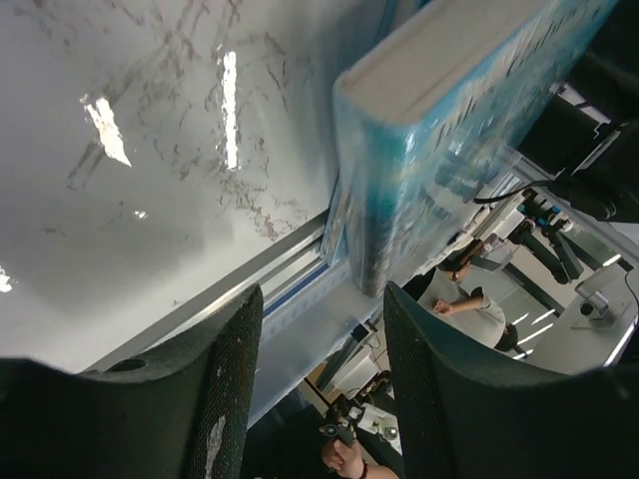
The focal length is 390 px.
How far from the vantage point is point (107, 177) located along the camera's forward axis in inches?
3.69

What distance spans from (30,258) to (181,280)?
2.49 inches

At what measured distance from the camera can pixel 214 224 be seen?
14.3cm

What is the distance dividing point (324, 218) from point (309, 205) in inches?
1.21

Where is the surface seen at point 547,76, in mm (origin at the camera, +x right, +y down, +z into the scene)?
(107, -80, 187)

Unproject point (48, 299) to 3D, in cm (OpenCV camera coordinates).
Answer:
(-7.7, 1.6, 10.8)

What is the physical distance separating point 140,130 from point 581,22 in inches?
6.81

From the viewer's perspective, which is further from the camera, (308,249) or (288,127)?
(308,249)

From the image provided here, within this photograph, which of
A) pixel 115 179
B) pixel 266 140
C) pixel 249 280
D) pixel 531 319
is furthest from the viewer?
pixel 531 319

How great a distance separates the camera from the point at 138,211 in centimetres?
10.9

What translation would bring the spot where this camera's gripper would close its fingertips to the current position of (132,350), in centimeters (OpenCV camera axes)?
(-8.1, 2.8, 1.7)

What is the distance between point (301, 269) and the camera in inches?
10.03

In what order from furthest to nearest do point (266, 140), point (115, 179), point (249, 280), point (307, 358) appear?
point (307, 358)
point (249, 280)
point (266, 140)
point (115, 179)

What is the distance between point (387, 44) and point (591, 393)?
91 mm

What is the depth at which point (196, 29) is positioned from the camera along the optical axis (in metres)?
0.083

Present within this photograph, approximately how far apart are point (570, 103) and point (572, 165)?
6.1 cm

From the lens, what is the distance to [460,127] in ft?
0.407

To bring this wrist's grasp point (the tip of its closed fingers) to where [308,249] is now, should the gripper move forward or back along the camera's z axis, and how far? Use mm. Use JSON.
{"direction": "forward", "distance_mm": 88}

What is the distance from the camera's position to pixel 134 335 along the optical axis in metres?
0.158

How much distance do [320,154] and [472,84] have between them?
74 mm

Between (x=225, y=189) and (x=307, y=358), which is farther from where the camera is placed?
(x=307, y=358)

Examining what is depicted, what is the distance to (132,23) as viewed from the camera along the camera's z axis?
73mm

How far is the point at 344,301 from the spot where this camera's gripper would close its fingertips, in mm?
305

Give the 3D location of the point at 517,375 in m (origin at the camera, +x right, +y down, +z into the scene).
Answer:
(0.032, 0.022, 0.065)

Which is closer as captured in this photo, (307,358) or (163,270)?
(163,270)

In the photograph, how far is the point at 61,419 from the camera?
41 millimetres

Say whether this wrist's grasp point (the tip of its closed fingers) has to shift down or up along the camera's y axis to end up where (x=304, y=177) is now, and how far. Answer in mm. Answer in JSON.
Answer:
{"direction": "up", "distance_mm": 46}
